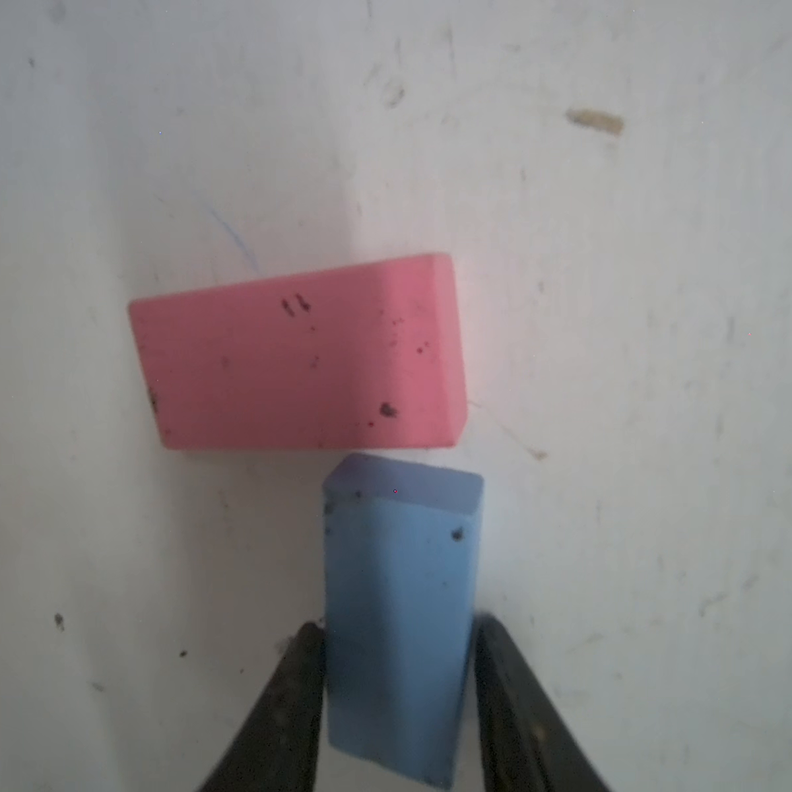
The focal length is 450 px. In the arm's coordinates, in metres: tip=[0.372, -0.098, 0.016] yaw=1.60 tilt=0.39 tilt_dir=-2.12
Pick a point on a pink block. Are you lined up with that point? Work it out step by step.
Pink block: pixel (321, 358)
Where the gripper would land: (399, 638)
Error right in the image: about -0.009 m
Error up in the image: about 0.059 m
Image right, in the arm's axes = (cos(yaw), sin(yaw)) = (cos(1.60), sin(1.60)) = (-0.029, 1.000)
Image up, in the arm's axes = (-sin(yaw), cos(yaw)) = (-1.000, -0.029)
Move = error right * image right + error up * image up = -0.009 * (-0.029, 1.000) + 0.059 * (-1.000, -0.029) = (-0.059, -0.011) m
Goal = tip + move = (0.372, -0.098) + (-0.059, -0.011) = (0.313, -0.109) m
Length of the move = sqrt((-0.059)^2 + (-0.011)^2) = 0.060 m
Lined up (within 0.02 m)? 0.060 >= 0.02, so no
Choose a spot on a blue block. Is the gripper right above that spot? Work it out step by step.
Blue block: pixel (400, 509)
Where the gripper would land: (399, 638)
Error right in the image: about 0.004 m
Error up in the image: about 0.035 m
Image right, in the arm's axes = (cos(yaw), sin(yaw)) = (cos(1.60), sin(1.60)) = (-0.029, 1.000)
Image up, in the arm's axes = (-sin(yaw), cos(yaw)) = (-1.000, -0.029)
Move = error right * image right + error up * image up = 0.004 * (-0.029, 1.000) + 0.035 * (-1.000, -0.029) = (-0.035, 0.003) m
Goal = tip + move = (0.372, -0.098) + (-0.035, 0.003) = (0.337, -0.095) m
Length of the move = sqrt((-0.035)^2 + 0.003^2) = 0.035 m
Lined up (within 0.02 m)? 0.035 >= 0.02, so no
